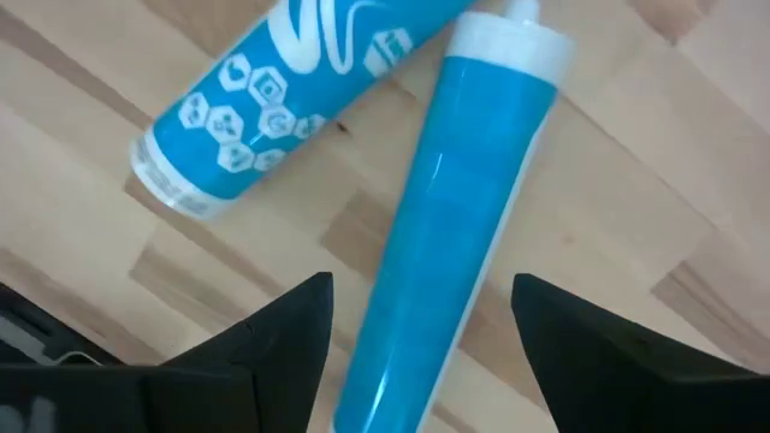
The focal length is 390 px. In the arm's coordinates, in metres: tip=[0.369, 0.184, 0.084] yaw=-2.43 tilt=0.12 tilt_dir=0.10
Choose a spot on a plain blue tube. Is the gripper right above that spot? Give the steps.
Plain blue tube: pixel (451, 206)
Spot straight below the gripper: (425, 226)
Error right in the image ≈ 0.011 m
Error up in the image ≈ 0.009 m
Image right, in the arm's axes = (cos(yaw), sin(yaw)) = (cos(-2.43), sin(-2.43)) = (-0.757, -0.653)
Image up, in the arm's axes = (-sin(yaw), cos(yaw)) = (0.653, -0.757)
Move = error right * image right + error up * image up = 0.011 * (-0.757, -0.653) + 0.009 * (0.653, -0.757) = (-0.002, -0.014) m
New position = tip + move = (0.369, 0.184) + (-0.002, -0.014) = (0.367, 0.170) m
Distance to move = sqrt((-0.002)^2 + (-0.014)^2) = 0.014 m
Lined up (within 0.02 m)? 0.014 < 0.02, so yes
